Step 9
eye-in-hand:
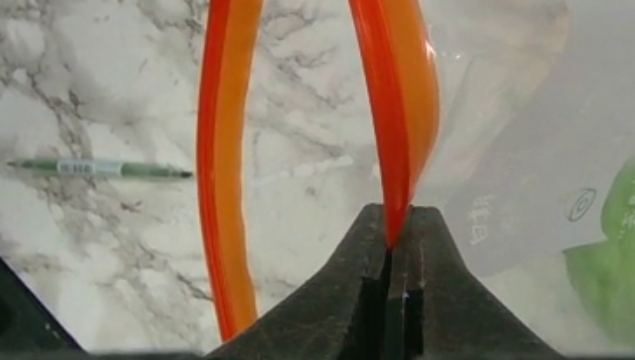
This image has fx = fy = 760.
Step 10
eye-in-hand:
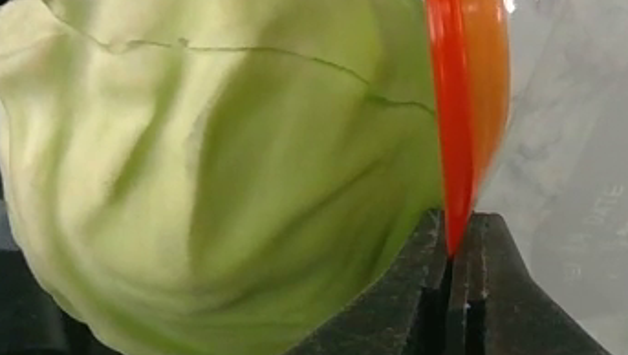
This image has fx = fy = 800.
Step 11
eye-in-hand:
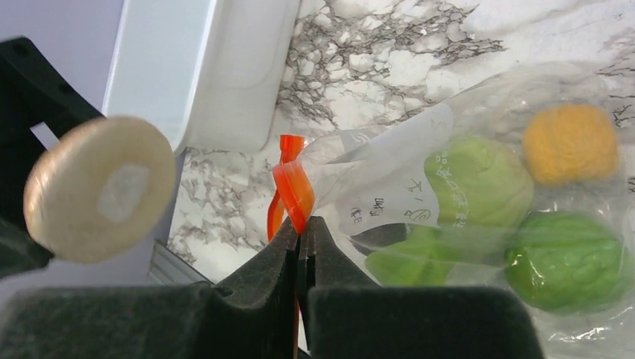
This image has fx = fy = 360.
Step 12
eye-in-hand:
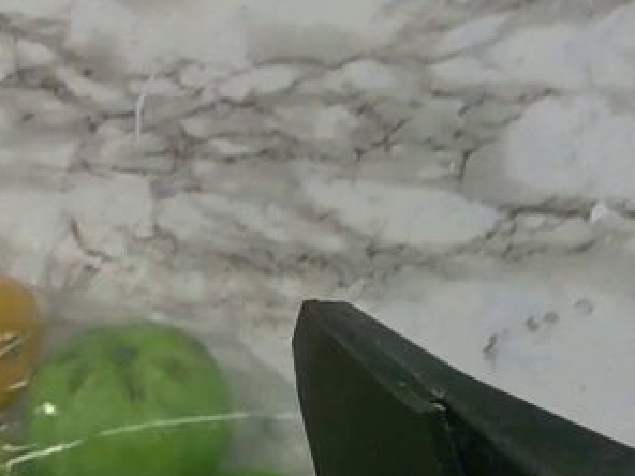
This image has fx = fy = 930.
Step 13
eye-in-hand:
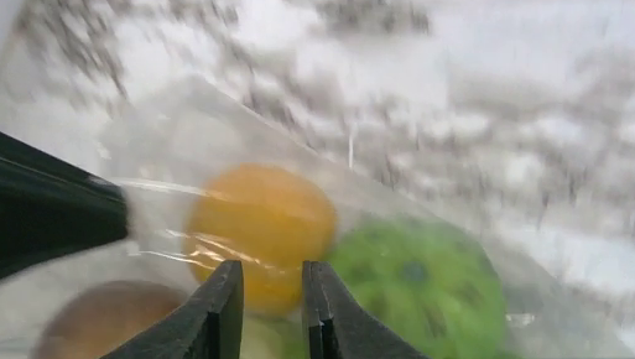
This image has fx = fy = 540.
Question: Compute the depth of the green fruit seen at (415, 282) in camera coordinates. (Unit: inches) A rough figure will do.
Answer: 7 inches

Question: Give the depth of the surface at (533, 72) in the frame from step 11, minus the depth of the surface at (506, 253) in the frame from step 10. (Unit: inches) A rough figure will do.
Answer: 8 inches

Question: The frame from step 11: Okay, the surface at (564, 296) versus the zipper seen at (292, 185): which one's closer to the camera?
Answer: the zipper seen at (292, 185)

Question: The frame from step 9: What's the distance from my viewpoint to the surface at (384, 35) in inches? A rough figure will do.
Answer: 4 inches

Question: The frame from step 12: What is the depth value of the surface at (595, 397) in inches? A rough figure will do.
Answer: 14 inches

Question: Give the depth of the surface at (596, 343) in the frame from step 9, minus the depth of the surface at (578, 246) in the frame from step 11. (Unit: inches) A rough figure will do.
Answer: 3 inches

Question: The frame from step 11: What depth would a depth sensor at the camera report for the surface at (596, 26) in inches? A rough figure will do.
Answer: 11 inches

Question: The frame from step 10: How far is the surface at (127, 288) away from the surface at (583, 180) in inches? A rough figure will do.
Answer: 11 inches

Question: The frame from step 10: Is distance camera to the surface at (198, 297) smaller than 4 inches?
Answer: no

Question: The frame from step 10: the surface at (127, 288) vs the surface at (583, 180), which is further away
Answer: the surface at (583, 180)

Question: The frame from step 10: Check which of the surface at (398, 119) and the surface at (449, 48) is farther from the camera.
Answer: the surface at (398, 119)

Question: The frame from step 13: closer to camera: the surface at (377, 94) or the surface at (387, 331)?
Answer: the surface at (387, 331)

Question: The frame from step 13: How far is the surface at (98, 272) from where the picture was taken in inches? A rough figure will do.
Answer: 13 inches

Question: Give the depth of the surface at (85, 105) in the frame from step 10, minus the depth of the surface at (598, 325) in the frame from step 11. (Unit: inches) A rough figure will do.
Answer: -5 inches

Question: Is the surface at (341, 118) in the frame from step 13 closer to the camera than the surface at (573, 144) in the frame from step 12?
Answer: yes

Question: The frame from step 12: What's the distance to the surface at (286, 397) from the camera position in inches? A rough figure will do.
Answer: 15 inches

